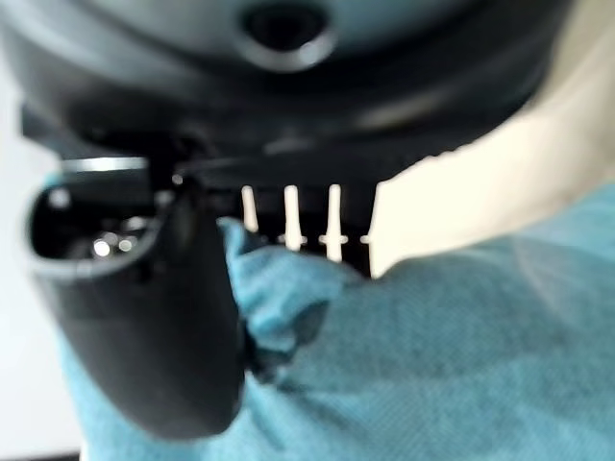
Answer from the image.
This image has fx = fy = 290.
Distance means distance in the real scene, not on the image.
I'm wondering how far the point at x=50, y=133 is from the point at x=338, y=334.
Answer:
0.107 m.
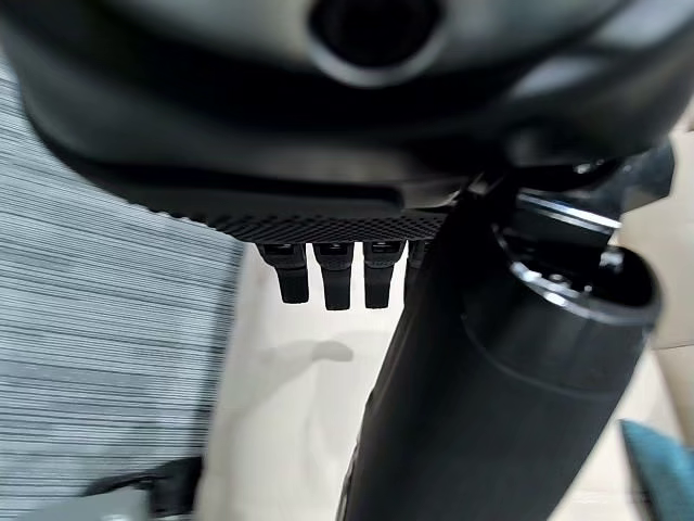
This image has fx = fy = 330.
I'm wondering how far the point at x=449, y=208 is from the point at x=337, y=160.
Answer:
0.036 m.
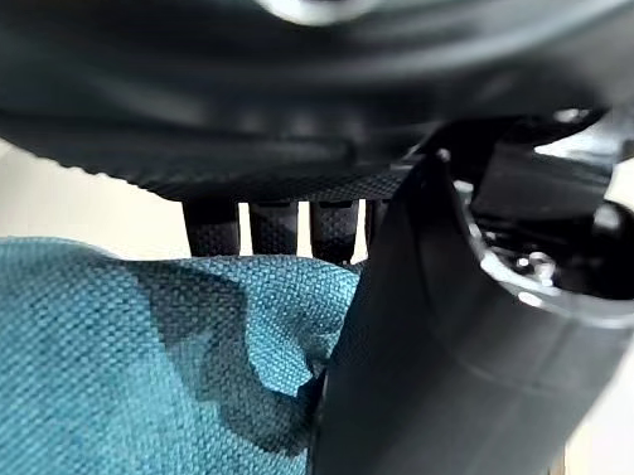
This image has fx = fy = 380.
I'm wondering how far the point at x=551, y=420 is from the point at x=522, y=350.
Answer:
0.019 m.
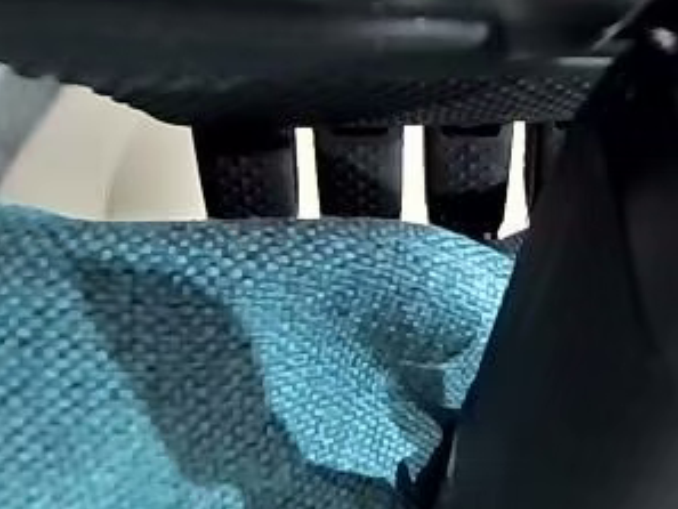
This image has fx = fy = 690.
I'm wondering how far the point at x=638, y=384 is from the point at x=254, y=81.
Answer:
0.051 m.
